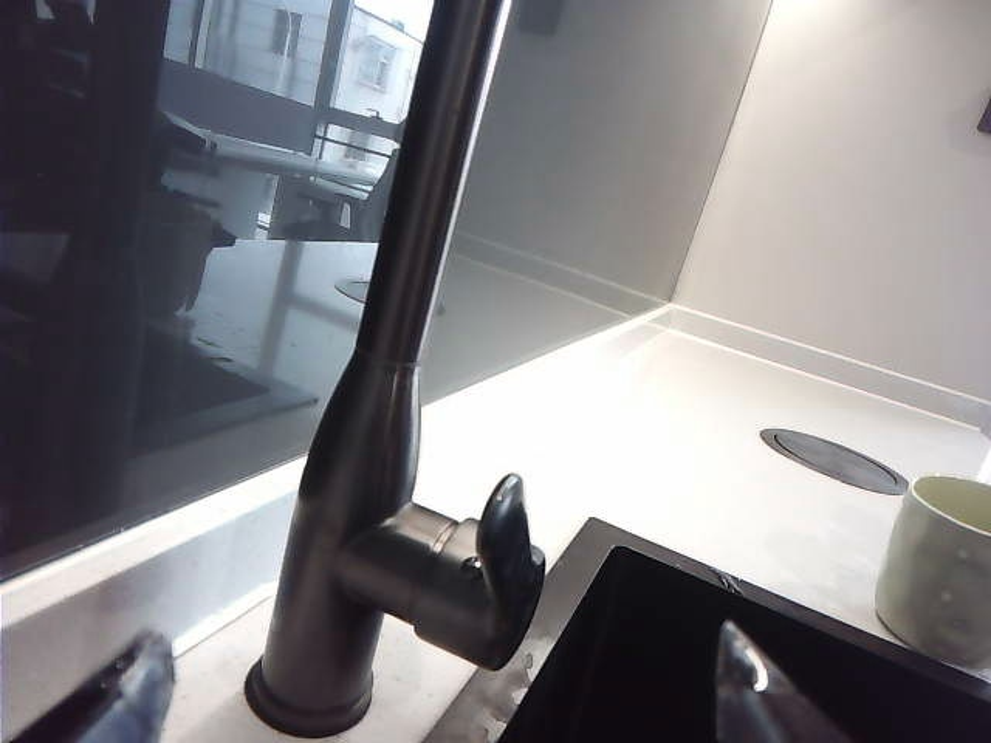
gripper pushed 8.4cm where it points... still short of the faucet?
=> yes
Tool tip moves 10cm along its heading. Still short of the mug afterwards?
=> yes
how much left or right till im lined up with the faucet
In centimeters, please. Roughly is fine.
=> left: 4
